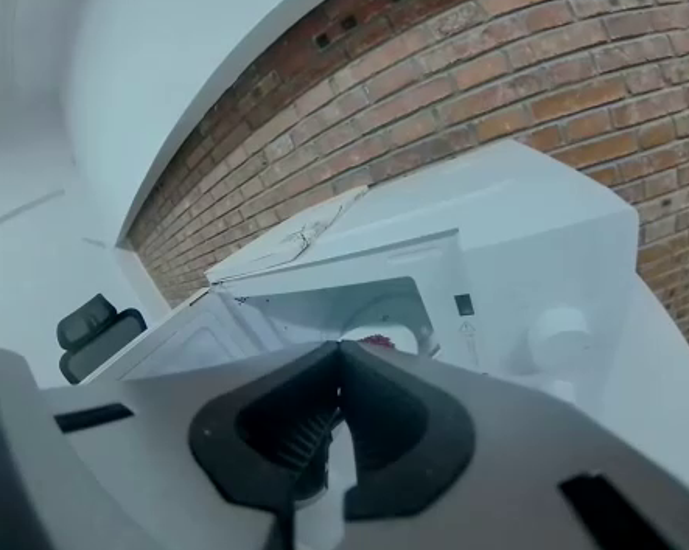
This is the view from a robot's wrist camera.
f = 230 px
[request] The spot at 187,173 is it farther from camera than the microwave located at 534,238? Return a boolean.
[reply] True
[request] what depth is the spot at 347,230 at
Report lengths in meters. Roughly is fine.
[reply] 0.24 m
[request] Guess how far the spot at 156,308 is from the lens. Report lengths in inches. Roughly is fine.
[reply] 79 in
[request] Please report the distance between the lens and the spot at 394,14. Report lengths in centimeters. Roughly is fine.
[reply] 30 cm
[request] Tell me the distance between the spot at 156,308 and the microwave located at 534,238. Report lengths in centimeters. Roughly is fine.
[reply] 275 cm
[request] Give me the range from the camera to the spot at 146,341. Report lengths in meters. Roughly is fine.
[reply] 0.25 m
